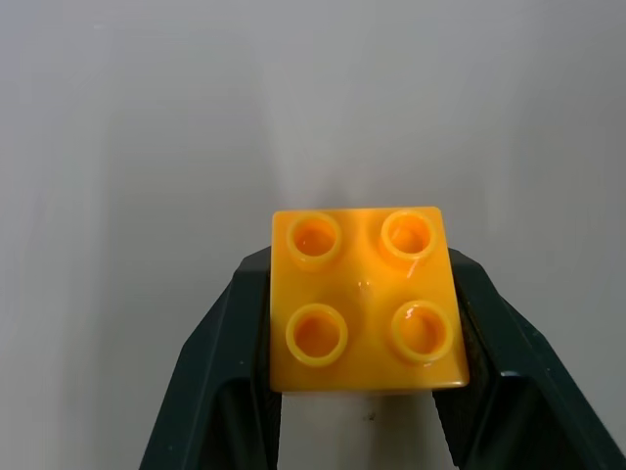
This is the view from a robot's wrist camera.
### Hey, how wide's the orange-yellow cube at <364, 299>?
1: 0.8 cm 2: 2.1 cm 3: 3.4 cm 4: 1.3 cm
3

### camera to the orange-yellow cube at <364, 299> distance pls
1: 14.3 cm 2: 7.0 cm
2

